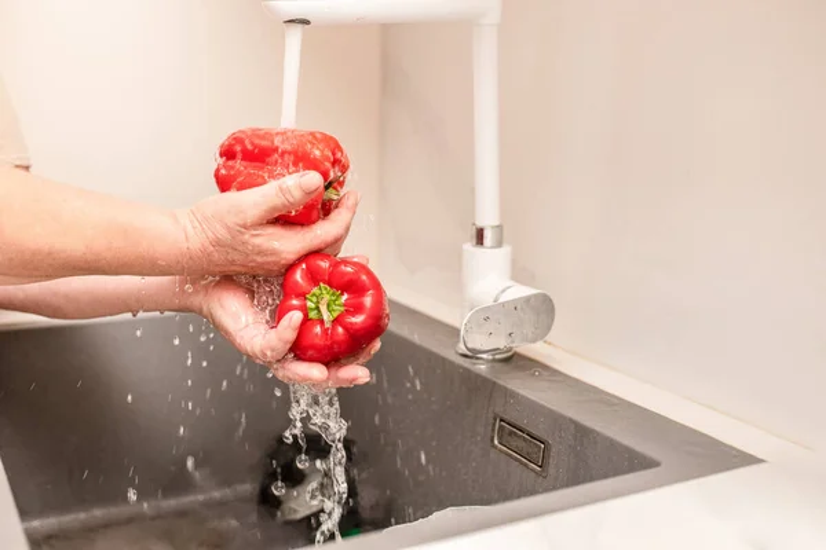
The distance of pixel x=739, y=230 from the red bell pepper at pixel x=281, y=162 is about 0.353 m.
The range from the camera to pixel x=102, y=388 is 1.299 m.
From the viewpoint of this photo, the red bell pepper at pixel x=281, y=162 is 1.047 m away.
